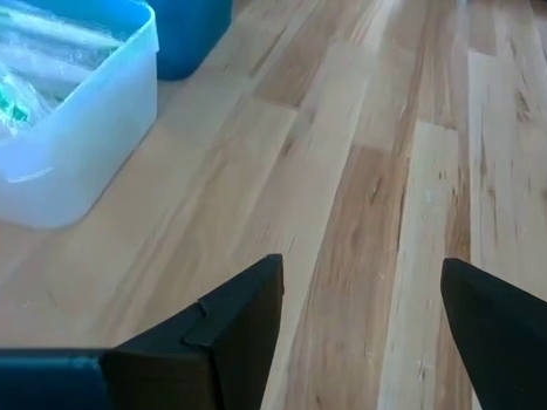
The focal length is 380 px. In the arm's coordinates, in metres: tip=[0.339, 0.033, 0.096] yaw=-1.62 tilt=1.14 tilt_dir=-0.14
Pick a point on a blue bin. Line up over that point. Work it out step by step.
Blue bin: at (192, 19)
Going straight down, the gripper lands at: (319, 388)
Error right in the picture ≈ -0.099 m
Error up in the picture ≈ 0.203 m
Picture right, in the arm's axes = (cos(yaw), sin(yaw)) = (cos(-1.62), sin(-1.62)) = (-0.049, -0.999)
Picture up, in the arm's axes = (-sin(yaw), cos(yaw)) = (0.999, -0.049)
Move = error right × picture right + error up × picture up = -0.099 × (-0.049, -0.999) + 0.203 × (0.999, -0.049) = (0.208, 0.089) m
Target = tip + move = (0.339, 0.033) + (0.208, 0.089) = (0.547, 0.122) m
Length of the move = √(0.208² + 0.089²) = 0.226 m
Lined up before moving (within 0.02 m)? 0.226 ≥ 0.02, so no
